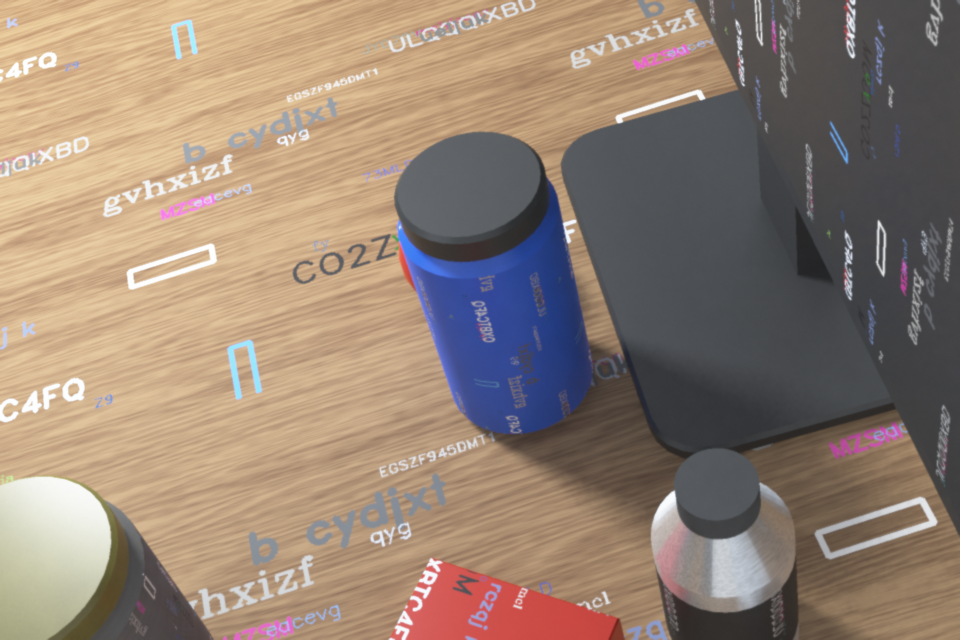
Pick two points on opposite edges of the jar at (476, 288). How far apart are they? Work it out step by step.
Real size ≈ 6.7 cm
Edge pixels: (422, 307), (570, 258)
Size in the image = sqrt((570 - 422)^2 + (307 - 258)^2) = 156 px
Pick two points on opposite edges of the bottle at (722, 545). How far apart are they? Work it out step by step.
Real size ≈ 5.1 cm
Edge pixels: (652, 548), (794, 542)
Size in the image = sqrt((794 - 652)^2 + (548 - 542)^2) = 142 px
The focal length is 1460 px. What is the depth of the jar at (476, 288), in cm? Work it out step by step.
Depth = focal length * real size / size in the image = 1460 * 6.7 / 156 = 62.7 cm
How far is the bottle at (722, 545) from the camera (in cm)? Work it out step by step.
Depth = focal length * real size / size in the image = 1460 * 5.1 / 142 = 52.4 cm
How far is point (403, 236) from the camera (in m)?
0.61
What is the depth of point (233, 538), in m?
0.68
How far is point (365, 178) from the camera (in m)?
0.81
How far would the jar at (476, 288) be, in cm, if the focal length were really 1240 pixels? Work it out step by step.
Depth = focal length * real size / size in the image = 1240 * 6.7 / 156 = 53.3 cm
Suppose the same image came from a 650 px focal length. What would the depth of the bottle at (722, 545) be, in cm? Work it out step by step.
Depth = focal length * real size / size in the image = 650 * 5.1 / 142 = 23.3 cm
